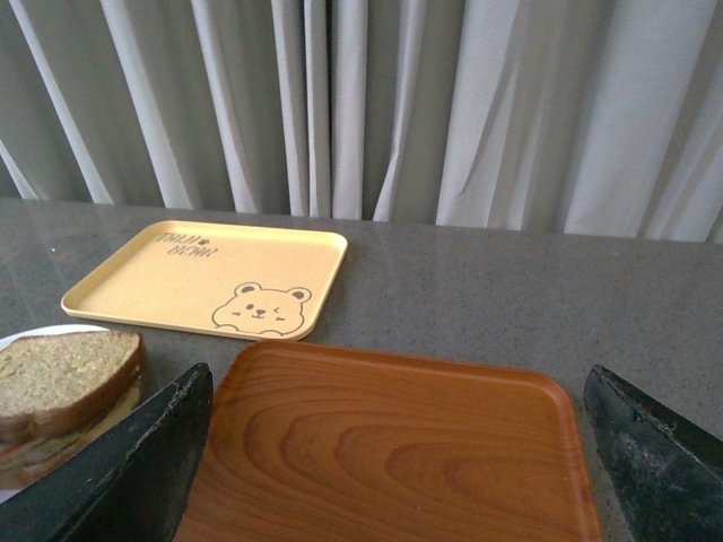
Prompt: The spot at [416, 494] is it farther from camera than the spot at [634, 383]? Format: JSON
Response: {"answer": false}

Prompt: i need the depth for the spot at [369, 302]
Report lengths in cm. Format: JSON
Response: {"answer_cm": 52.4}

Prompt: How far is the spot at [417, 364] from where the picture was taken (cm)? Format: JSON
Response: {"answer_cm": 43.2}

Prompt: What distance separates the spot at [15, 171] from the spot at [416, 494] (cm)? Format: JSON
Response: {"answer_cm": 83.7}

Prompt: Which is closer to the camera if you compare the spot at [171, 120] and the spot at [167, 368]? Format: JSON
Response: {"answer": "spot at [167, 368]"}

Prompt: Estimate the distance from the camera to the spot at [15, 171]. Report lengths in cm. Format: JSON
Response: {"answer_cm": 75.9}

